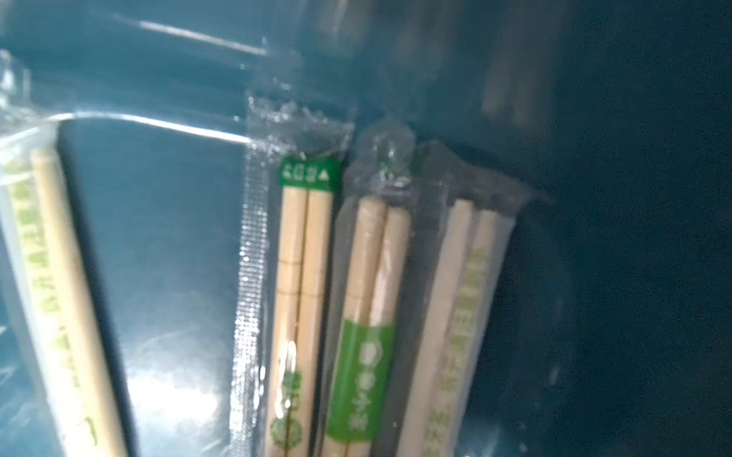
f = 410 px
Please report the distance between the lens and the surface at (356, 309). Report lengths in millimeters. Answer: 86
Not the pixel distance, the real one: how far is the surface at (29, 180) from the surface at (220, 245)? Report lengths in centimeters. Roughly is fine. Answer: 4
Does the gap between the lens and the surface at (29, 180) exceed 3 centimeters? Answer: yes
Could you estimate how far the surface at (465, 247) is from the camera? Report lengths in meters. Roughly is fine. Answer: 0.09
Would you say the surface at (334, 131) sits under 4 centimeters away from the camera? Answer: no
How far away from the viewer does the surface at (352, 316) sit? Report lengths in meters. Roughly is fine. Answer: 0.09
